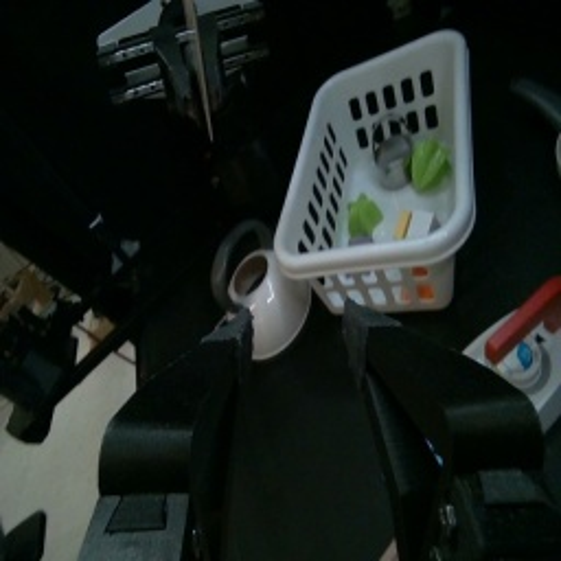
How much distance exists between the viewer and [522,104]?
0.435 m

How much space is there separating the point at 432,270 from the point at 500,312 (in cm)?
7.5

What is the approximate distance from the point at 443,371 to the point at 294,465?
0.293 metres

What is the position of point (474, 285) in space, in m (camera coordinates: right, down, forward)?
(0.194, 0.005, 0.346)

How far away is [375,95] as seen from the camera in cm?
46.7

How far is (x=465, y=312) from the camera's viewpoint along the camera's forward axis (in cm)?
33.8

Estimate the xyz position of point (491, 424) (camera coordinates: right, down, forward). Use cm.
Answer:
(4.4, 2.3, 7.1)

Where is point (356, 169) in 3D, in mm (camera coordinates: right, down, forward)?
(109, -121, 509)

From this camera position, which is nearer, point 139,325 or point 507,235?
point 507,235

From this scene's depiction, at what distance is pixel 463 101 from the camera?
331mm

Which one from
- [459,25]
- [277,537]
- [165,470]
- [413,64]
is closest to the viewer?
[165,470]

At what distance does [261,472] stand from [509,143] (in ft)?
1.344

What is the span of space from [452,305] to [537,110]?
211 millimetres

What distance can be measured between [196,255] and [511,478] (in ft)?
2.020

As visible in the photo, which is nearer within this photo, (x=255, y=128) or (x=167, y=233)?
(x=255, y=128)

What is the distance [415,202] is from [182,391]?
1.349 feet

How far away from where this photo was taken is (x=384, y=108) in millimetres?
466

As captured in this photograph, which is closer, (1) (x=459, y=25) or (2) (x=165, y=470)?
(2) (x=165, y=470)

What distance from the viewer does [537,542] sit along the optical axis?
0.203 feet

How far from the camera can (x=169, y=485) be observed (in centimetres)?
7.0

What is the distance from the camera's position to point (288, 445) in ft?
1.197

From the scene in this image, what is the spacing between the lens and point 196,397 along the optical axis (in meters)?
0.084

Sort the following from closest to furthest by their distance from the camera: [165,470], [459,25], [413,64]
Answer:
[165,470] → [413,64] → [459,25]
